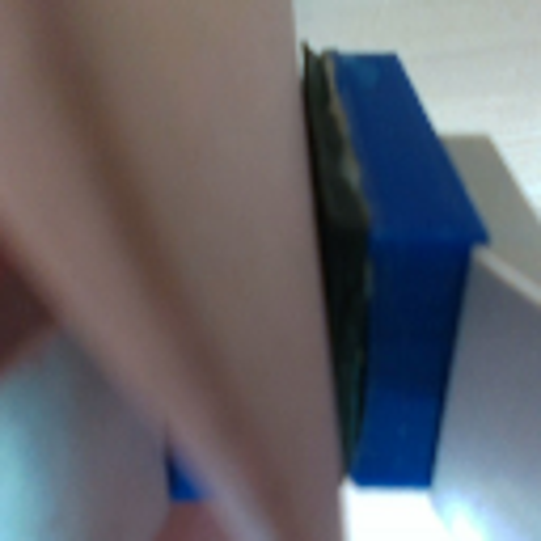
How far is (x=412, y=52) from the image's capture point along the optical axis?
15.6 cm

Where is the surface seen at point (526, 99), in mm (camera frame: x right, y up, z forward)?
(83, 42, 172)

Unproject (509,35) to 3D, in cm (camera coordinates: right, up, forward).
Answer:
(7.2, 5.3, 16.0)

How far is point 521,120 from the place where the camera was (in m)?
0.18

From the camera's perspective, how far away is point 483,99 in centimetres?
16.9

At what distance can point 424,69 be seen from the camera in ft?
0.52

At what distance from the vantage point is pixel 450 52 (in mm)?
158

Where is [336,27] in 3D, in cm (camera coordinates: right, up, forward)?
(1.8, 5.1, 14.7)

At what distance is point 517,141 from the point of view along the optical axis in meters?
0.18

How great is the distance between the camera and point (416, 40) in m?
0.15

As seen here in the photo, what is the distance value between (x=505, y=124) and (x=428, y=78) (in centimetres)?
3.4

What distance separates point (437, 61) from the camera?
0.16 metres

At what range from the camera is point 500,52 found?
16.2cm
